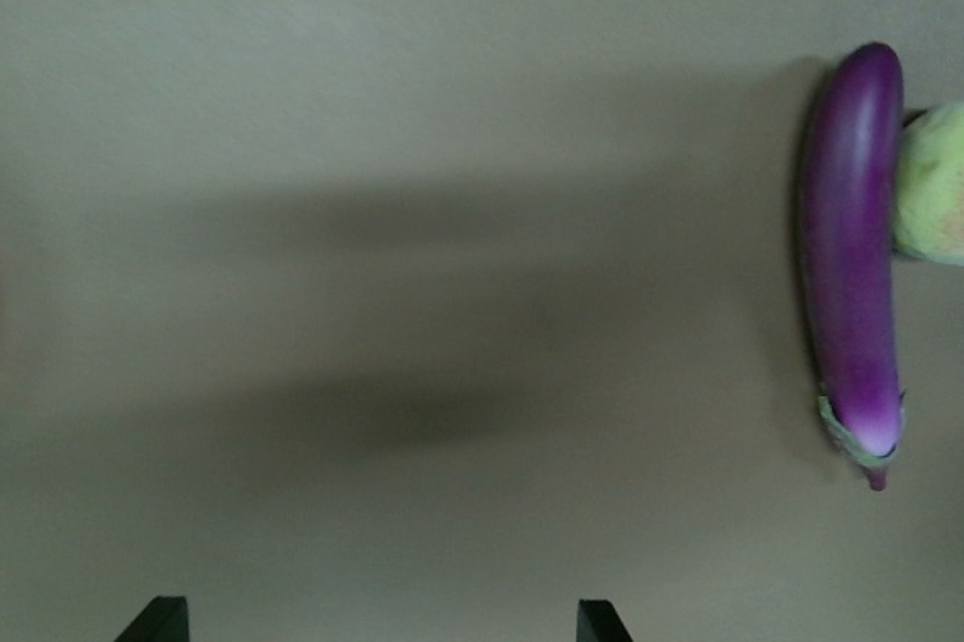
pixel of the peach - (934, 180)
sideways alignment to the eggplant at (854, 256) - 21.5 centimeters to the right
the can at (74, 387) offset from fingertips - not visible
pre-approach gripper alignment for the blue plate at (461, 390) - no blue plate visible
